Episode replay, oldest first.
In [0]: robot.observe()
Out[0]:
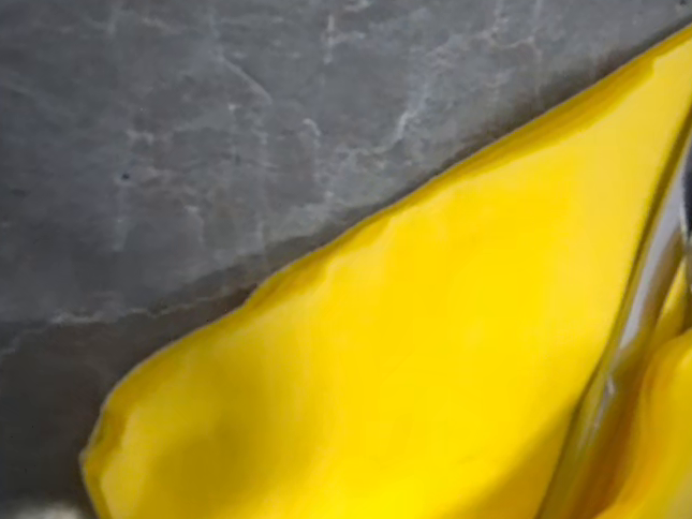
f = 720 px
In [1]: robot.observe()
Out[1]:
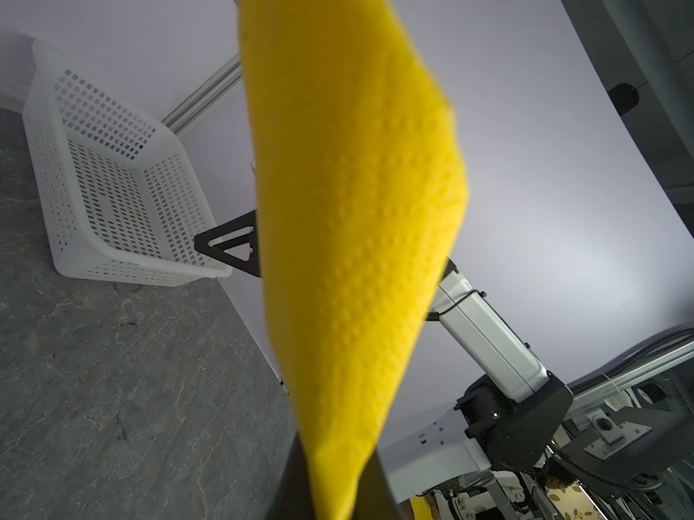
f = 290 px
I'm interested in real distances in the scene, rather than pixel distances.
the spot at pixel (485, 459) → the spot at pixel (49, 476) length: 47.8 cm
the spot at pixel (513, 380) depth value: 38.4 cm
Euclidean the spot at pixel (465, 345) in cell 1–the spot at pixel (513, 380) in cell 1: 7.4 cm
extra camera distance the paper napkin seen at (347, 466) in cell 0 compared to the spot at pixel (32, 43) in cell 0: 4.1 cm
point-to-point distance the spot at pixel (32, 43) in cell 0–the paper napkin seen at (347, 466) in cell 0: 7.9 cm
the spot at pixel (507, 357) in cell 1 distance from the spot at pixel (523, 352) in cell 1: 2.2 cm
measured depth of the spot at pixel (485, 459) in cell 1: 39.5 cm
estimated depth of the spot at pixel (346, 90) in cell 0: 11.1 cm
